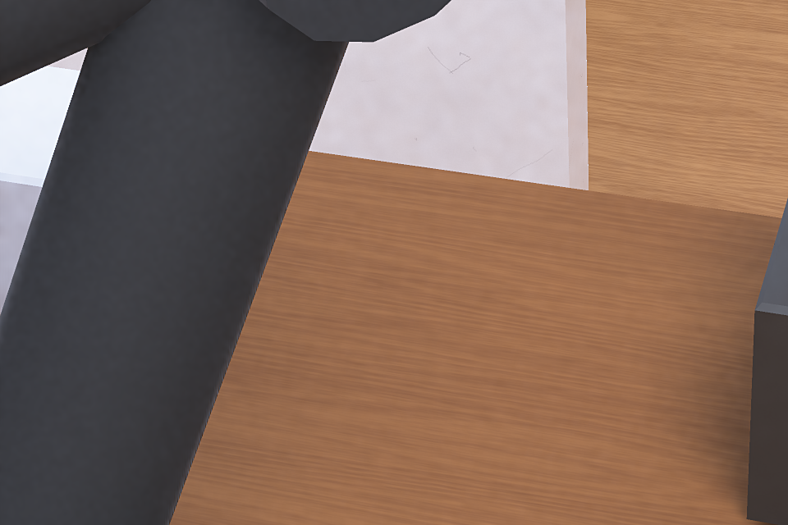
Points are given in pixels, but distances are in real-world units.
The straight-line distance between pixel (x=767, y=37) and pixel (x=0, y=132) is 1.38 m.
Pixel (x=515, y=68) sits 1.69 m from the camera.
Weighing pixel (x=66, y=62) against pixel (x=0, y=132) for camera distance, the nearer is pixel (x=0, y=132).
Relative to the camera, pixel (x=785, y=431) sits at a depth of 0.91 m.
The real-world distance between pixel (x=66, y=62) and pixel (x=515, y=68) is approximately 0.31 m.
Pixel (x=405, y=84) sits 1.72 m from the camera.
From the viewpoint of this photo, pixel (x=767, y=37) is 2.28 m away.
